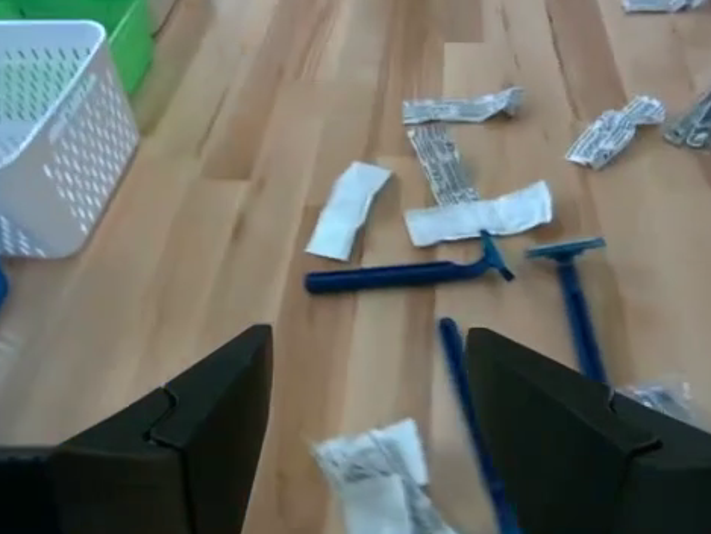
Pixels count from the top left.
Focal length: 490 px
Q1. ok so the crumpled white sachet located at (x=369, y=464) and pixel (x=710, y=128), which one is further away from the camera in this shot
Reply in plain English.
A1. Of the crumpled white sachet located at (x=369, y=464) and pixel (x=710, y=128), the one sitting further away is pixel (x=710, y=128).

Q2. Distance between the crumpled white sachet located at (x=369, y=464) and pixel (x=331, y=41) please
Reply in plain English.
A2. The estimated distance from pixel (x=331, y=41) to the crumpled white sachet located at (x=369, y=464) is 36.7 cm.

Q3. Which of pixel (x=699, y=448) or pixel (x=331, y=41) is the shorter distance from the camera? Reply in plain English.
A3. In this photo, of pixel (x=699, y=448) and pixel (x=331, y=41), the one closer to the camera is pixel (x=699, y=448).

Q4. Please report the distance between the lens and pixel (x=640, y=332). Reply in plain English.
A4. The camera is separated from pixel (x=640, y=332) by 26.2 cm.

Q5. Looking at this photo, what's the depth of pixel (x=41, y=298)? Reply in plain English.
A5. Looking through the camera, pixel (x=41, y=298) is about 29.4 cm away.

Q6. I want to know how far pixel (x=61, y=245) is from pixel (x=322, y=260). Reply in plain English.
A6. Between pixel (x=61, y=245) and pixel (x=322, y=260), the distance is 16.6 cm.

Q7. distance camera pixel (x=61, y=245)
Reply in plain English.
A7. From the lens, pixel (x=61, y=245) is about 29.8 cm away.

